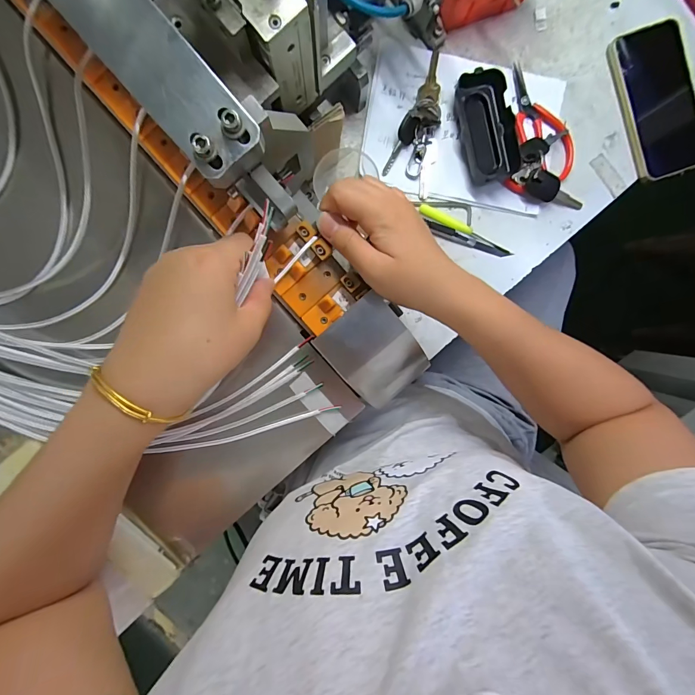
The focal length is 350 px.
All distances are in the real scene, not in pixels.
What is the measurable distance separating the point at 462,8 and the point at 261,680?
0.562 metres

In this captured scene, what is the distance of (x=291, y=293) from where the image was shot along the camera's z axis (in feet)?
0.912

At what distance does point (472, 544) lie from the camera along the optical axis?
0.592ft

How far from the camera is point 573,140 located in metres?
0.399

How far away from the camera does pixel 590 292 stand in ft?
4.585

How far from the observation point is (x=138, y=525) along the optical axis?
29.3cm

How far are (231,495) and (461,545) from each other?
311 millimetres

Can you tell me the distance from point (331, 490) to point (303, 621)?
87mm

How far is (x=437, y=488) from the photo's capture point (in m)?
0.220

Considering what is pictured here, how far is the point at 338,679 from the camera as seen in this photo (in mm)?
150

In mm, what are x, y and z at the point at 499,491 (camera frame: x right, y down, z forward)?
(89, 85, 208)

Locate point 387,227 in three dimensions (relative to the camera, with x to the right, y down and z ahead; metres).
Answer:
(0.027, -0.083, 0.243)

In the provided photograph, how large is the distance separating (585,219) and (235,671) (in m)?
0.506

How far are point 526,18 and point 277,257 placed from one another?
0.402 metres

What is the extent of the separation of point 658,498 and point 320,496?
0.200 metres

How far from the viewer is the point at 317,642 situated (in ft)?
0.533

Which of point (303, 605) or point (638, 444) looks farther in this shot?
point (638, 444)

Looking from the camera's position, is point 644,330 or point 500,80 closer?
point 500,80

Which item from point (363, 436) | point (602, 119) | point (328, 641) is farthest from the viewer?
point (602, 119)

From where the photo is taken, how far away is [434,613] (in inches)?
6.23

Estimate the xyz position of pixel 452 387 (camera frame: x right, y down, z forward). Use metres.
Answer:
(0.146, 0.056, 0.490)

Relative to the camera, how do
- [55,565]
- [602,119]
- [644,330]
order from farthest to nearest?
[644,330] → [602,119] → [55,565]

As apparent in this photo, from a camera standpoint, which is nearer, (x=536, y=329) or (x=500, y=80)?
(x=536, y=329)
